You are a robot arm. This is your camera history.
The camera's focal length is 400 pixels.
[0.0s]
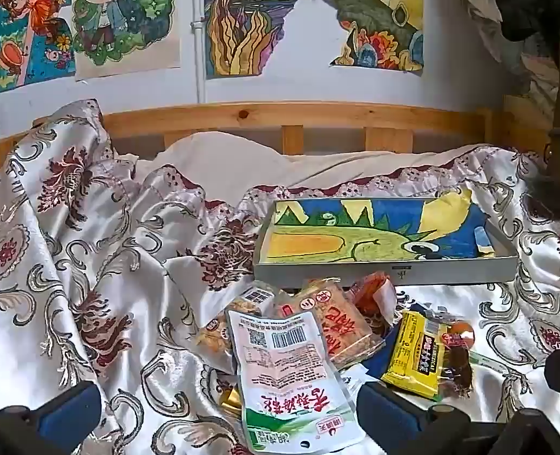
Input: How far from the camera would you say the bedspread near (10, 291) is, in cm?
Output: Somewhere near 31.9 centimeters.
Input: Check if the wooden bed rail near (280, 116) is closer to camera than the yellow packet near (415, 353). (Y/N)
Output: N
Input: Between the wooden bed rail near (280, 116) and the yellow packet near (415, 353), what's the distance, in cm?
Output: Roughly 63.5 centimeters in a straight line.
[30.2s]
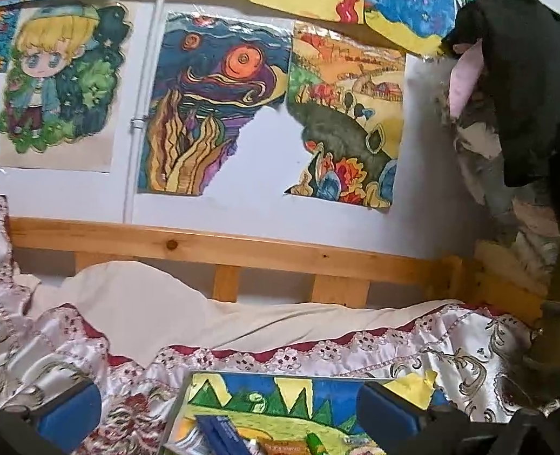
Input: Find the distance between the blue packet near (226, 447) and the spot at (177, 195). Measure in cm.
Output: The distance is about 50.0 centimeters.
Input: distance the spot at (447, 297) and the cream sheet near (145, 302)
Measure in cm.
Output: 63.4 centimeters
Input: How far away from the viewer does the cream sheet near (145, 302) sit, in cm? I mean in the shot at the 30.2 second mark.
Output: The camera is 61.3 centimeters from the cream sheet near (145, 302).
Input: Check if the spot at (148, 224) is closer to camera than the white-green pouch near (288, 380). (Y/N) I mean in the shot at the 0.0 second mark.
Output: N
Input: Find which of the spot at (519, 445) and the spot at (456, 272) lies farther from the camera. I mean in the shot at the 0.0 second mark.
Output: Looks like the spot at (456, 272).
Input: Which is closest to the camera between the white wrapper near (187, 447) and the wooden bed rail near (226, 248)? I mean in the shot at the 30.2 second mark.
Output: The white wrapper is closer to the camera.
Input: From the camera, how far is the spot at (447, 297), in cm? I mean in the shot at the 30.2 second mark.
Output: Around 83.2 centimeters.
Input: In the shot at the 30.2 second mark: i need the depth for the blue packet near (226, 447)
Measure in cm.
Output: Close to 37.0 centimeters.
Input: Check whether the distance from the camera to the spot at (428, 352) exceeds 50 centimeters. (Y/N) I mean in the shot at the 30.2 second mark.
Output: Y
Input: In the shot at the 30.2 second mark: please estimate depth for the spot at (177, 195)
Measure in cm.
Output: Somewhere near 74.9 centimeters.
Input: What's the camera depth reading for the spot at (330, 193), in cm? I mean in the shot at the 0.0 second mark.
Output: 78.3 centimeters, roughly.
